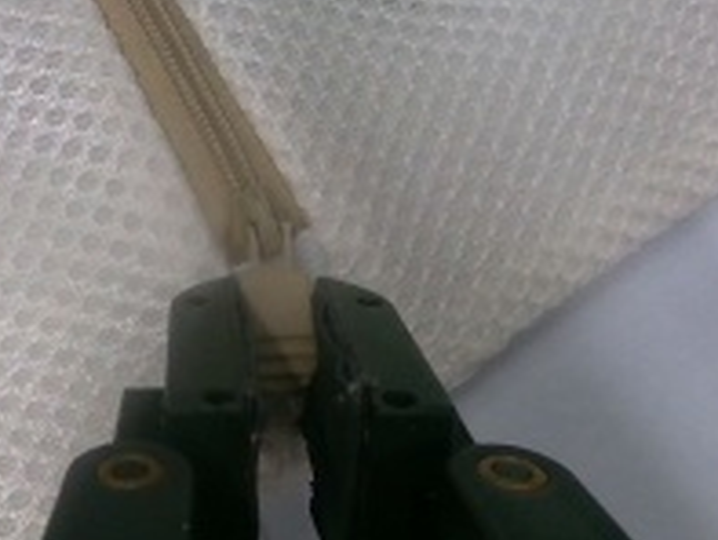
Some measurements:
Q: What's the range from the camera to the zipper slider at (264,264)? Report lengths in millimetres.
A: 108 millimetres
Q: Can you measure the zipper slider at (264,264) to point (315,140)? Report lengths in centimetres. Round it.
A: 4 centimetres
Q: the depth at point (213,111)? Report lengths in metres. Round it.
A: 0.12 metres
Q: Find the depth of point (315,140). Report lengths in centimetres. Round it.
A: 14 centimetres
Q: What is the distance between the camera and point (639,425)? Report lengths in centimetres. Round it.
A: 15 centimetres
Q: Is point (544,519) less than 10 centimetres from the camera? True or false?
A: True
